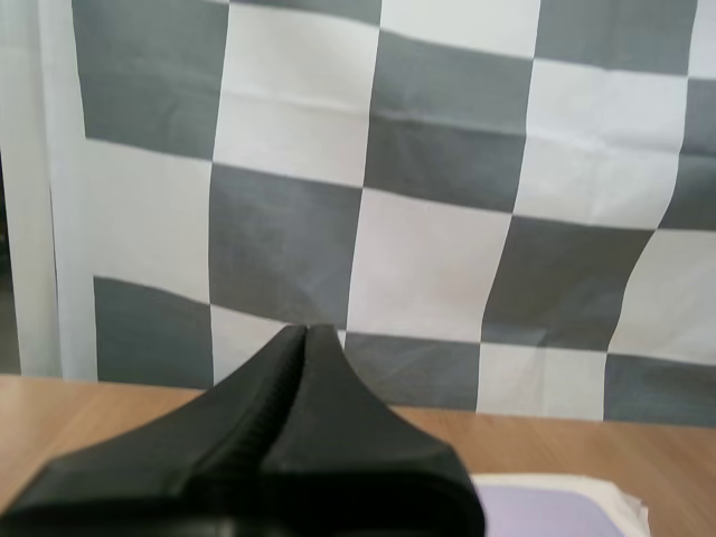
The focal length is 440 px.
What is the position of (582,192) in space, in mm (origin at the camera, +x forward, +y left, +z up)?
(435, -217, 74)

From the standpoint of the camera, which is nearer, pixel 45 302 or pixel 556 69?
pixel 556 69

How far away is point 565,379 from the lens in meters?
0.492

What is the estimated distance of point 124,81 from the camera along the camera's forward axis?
16.50 inches

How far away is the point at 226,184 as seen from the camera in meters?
0.445

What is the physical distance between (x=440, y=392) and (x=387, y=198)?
22.0 centimetres

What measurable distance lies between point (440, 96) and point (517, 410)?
13.69 inches

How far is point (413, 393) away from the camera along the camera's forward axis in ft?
1.567

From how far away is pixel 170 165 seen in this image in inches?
17.40

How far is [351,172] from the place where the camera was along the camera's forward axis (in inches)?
17.43

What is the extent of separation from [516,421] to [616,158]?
30.4 cm

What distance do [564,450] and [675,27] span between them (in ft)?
1.431

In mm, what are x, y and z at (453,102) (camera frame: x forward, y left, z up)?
(420, -85, 159)

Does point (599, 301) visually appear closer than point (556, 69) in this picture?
No

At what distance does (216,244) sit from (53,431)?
8.74 inches

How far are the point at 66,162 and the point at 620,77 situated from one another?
55.7cm

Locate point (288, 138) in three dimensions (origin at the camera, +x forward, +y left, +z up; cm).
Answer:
(43.4, 7.8, 12.8)

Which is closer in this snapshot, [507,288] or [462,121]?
[462,121]

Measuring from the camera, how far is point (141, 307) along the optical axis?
49.1 cm

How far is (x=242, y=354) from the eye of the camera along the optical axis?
0.485m

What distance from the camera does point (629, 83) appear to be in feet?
1.382
